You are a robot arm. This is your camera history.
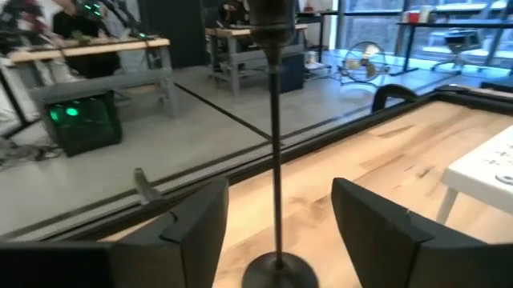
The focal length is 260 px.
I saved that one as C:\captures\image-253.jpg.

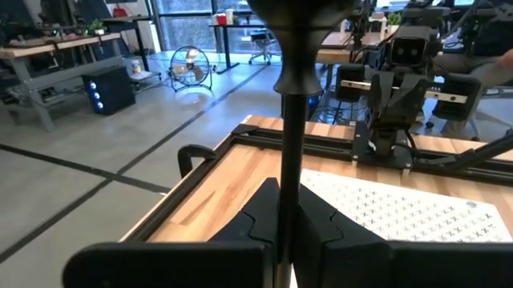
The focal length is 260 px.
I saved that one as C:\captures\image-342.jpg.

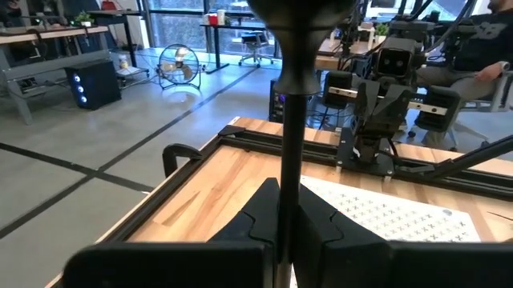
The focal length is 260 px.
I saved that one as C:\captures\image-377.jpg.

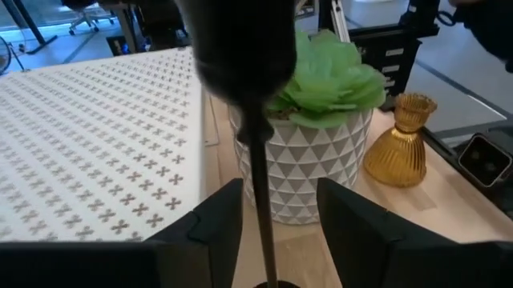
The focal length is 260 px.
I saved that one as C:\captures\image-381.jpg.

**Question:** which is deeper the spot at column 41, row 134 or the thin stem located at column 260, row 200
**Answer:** the spot at column 41, row 134

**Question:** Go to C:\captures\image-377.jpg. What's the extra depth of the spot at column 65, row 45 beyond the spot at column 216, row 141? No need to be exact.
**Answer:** 2.4 metres

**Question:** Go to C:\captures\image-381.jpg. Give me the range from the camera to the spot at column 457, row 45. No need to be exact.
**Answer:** 2.8 metres

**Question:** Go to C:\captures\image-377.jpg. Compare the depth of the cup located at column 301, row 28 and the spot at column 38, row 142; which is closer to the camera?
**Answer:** the cup located at column 301, row 28

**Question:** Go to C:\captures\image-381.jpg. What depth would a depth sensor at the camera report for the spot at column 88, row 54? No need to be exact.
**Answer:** 3.4 metres

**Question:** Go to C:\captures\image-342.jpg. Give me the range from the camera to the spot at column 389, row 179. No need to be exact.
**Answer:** 0.6 metres

